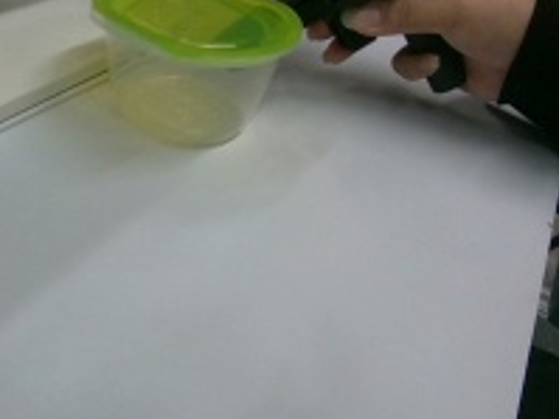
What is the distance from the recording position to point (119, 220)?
10.15 inches

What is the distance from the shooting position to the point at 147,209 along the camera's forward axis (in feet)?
0.879

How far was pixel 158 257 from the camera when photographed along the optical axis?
24.7cm

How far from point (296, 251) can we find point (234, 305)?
4.6 centimetres

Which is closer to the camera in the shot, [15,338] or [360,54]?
[15,338]

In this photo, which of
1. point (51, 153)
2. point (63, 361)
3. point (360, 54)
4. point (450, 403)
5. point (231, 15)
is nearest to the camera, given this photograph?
point (63, 361)

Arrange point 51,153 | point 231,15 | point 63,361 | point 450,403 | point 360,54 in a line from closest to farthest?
point 63,361 < point 450,403 < point 51,153 < point 231,15 < point 360,54

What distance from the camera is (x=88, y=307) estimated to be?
0.714 ft

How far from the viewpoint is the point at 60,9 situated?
1.218ft

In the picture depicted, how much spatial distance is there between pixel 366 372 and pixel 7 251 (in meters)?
0.144

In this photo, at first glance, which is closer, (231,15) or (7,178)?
(7,178)

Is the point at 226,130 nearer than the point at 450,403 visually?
No

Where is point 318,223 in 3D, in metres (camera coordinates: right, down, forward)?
(0.017, 0.006, 0.293)

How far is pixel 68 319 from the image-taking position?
21.2cm

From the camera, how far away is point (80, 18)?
369mm

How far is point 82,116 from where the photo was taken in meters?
0.312

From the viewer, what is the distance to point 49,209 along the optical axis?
0.251 m

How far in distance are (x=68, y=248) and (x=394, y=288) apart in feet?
0.453

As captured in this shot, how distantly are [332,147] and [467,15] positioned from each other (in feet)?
0.335

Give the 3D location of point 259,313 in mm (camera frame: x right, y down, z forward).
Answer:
(-8, 40, 239)

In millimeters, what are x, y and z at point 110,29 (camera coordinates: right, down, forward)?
(-81, -86, 282)

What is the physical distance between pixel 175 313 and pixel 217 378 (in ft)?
0.101
